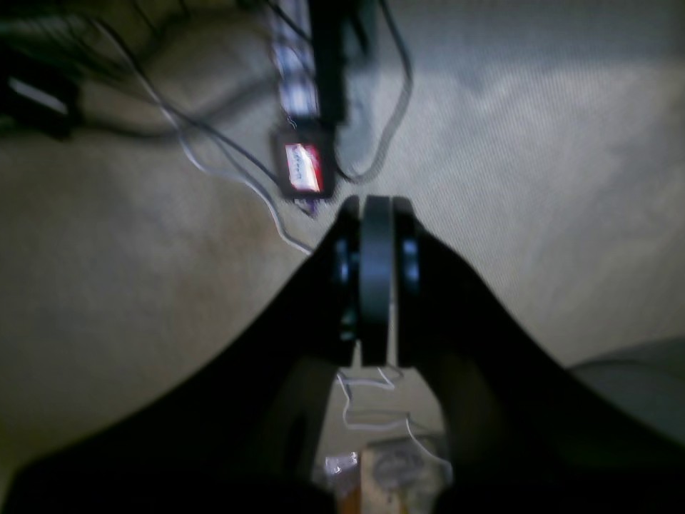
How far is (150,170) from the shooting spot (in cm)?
21.4

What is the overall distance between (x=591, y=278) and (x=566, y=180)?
6.9 centimetres

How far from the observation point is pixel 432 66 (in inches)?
6.83

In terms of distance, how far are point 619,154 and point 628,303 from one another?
0.330ft

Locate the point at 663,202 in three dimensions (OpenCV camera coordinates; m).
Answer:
(0.172, -0.029, 0.192)

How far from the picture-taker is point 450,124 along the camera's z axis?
0.186m

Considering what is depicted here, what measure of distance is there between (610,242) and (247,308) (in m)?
0.221

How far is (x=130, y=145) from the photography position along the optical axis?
8.18 inches

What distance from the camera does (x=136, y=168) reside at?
21.4 centimetres

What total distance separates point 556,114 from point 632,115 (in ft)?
0.120

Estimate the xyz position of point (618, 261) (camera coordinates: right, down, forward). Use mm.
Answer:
(162, 3, 213)

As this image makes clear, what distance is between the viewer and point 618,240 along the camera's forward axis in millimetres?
207

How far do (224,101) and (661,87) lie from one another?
8.06 inches

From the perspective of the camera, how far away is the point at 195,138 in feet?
0.665

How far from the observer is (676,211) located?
19.4 centimetres

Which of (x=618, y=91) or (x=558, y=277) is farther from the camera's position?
(x=558, y=277)

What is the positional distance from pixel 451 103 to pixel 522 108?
34 millimetres

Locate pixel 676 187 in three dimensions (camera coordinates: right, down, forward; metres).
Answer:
(0.176, -0.037, 0.188)

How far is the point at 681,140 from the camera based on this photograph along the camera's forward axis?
17.6cm
